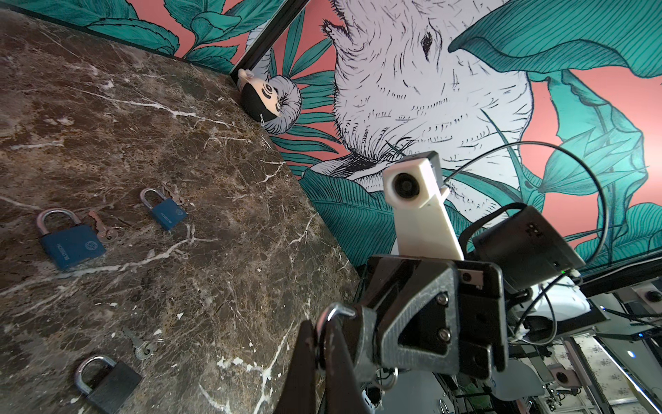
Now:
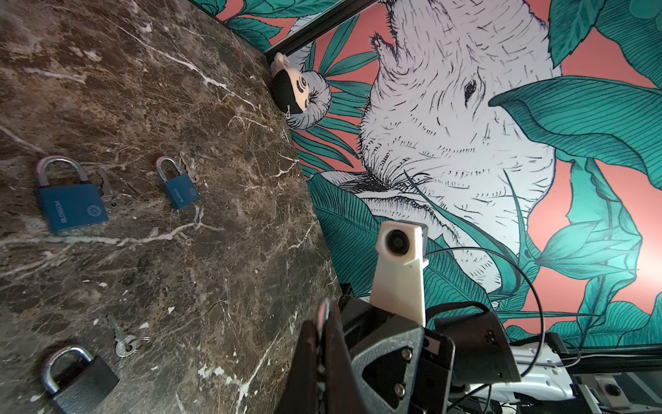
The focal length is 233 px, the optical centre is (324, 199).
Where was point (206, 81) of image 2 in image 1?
[174, 114]
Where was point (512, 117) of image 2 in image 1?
[475, 55]
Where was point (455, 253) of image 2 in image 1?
[457, 205]
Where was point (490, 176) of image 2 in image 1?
[470, 120]
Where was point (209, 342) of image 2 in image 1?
[223, 337]
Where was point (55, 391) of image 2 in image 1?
[88, 392]
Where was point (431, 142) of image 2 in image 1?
[404, 105]
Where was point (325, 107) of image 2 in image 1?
[298, 105]
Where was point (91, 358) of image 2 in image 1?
[114, 363]
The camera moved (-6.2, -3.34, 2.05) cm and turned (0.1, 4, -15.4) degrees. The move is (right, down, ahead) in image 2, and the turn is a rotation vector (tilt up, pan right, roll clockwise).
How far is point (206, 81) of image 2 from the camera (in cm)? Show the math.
Match in image 1: (174, 114)
Lens distortion: small, but non-square pixels can throw off triangulation
Depth by eye ~ 41.6 cm
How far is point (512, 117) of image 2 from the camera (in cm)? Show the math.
Match in image 1: (475, 55)
Lens distortion: small, but non-square pixels can throw off triangulation
Depth by eye ~ 56.6 cm
